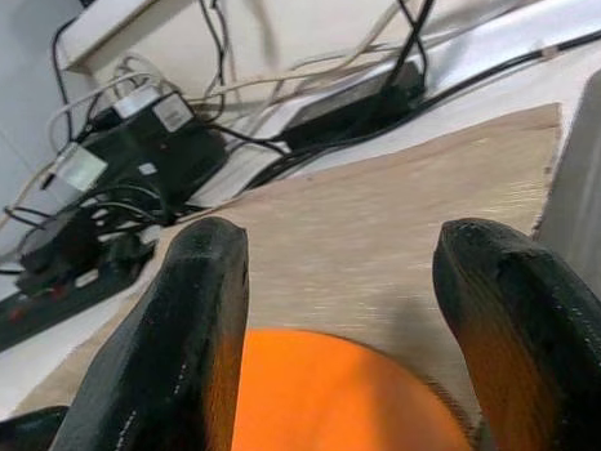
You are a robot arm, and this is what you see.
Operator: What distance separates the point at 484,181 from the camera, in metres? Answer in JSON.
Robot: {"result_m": 0.277}
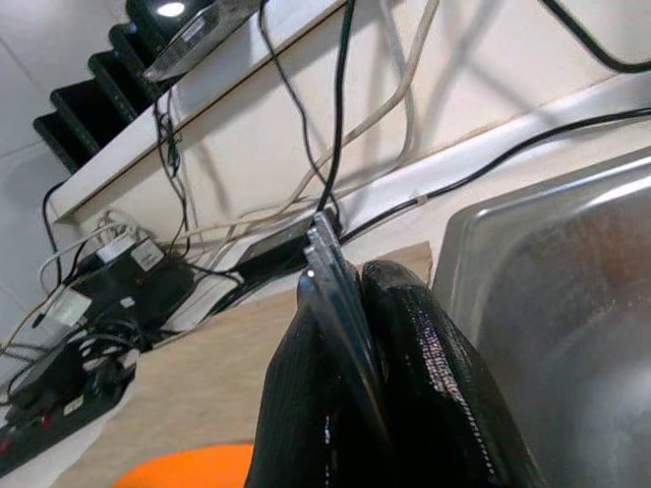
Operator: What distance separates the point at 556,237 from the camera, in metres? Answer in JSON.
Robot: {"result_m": 0.281}
